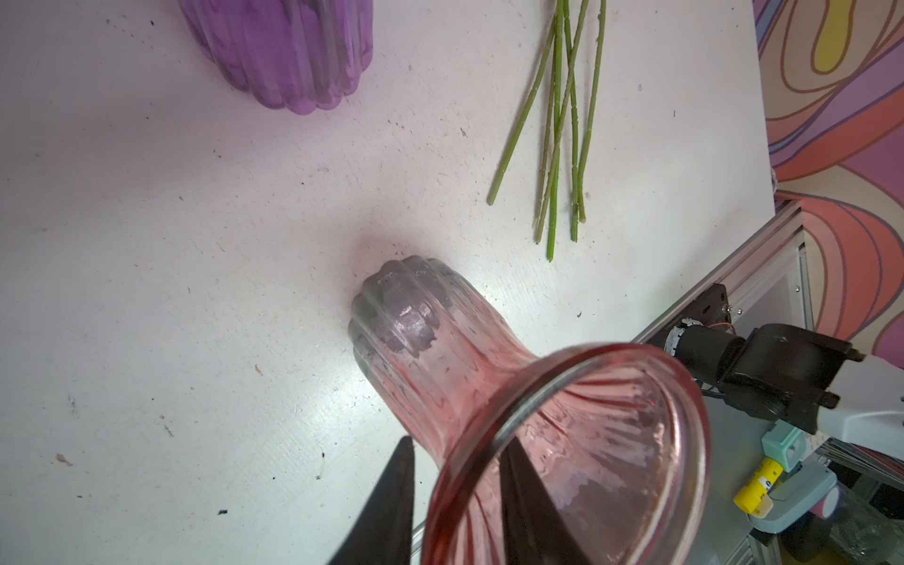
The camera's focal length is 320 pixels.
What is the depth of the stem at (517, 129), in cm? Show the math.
Real size ≈ 16.3 cm
Edge pixels: (490, 204), (556, 27)
Size in the image = sqrt((556 - 490)^2 + (204 - 27)^2) = 189 px
Depth = focal length * real size / size in the image = 320 * 16.3 / 189 = 27.6 cm
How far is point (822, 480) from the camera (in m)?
0.519
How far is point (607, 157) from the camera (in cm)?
33.8
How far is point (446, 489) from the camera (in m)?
0.075
